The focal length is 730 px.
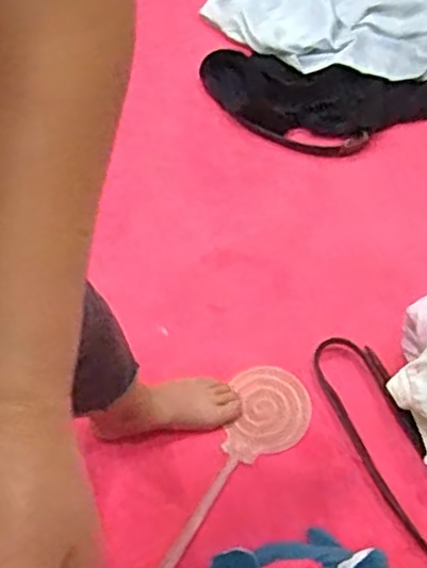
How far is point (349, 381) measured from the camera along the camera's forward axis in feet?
3.947

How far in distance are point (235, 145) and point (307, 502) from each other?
2.402 ft

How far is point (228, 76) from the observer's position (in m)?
1.535

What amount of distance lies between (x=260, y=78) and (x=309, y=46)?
4.64 inches

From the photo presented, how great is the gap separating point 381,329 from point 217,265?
1.061ft

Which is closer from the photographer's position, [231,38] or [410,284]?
[410,284]

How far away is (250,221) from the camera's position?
140.7 centimetres

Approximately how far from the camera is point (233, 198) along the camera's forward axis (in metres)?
1.421

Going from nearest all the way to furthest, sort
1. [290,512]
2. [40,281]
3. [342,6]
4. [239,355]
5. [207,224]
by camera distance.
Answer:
[40,281] → [290,512] → [239,355] → [207,224] → [342,6]

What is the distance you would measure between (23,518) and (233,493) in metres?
0.895

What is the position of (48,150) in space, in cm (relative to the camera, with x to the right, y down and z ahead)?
(-6.5, -5.2, 29.1)

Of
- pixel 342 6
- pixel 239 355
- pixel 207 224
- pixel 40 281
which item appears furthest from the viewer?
pixel 342 6

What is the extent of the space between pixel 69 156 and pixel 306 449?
3.062 ft

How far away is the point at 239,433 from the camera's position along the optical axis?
1.161m

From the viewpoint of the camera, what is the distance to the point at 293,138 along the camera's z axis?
1.435 m

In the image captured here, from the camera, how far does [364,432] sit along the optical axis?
115.8 cm

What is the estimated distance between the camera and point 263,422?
1168 mm

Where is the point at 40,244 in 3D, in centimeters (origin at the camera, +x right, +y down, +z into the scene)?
(-6.7, -1.5, 28.8)

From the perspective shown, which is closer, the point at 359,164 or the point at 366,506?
the point at 366,506

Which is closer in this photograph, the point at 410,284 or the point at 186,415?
the point at 186,415

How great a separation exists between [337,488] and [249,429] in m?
0.166

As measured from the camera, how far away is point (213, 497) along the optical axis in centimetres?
111.8

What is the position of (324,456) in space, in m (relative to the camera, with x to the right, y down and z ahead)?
(0.177, 0.276, 1.144)
